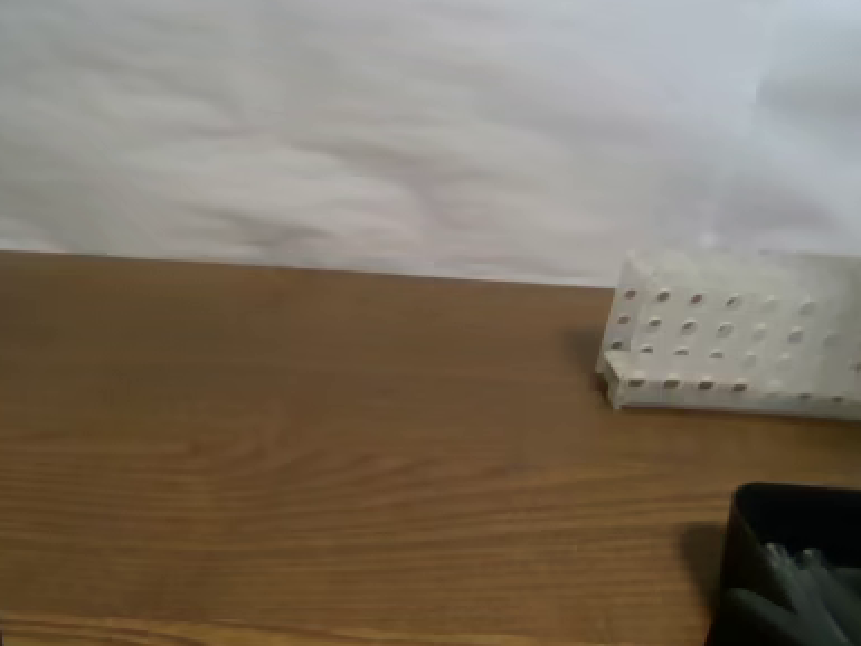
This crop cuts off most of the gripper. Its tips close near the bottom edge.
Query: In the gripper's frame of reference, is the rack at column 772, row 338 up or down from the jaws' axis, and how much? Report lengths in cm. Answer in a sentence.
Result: The TCP, moving up or down in the end effector's frame to center on the rack at column 772, row 338, needs to go 10.5 cm down.
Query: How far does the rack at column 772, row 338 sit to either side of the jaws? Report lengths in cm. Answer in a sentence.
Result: The side-to-side move that centers the gripper on the rack at column 772, row 338 is 24.9 cm right.
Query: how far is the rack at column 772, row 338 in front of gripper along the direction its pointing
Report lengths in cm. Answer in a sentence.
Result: Moving straight along its axis, the tool tip reaches the level of the rack at column 772, row 338 after 33.7 cm.
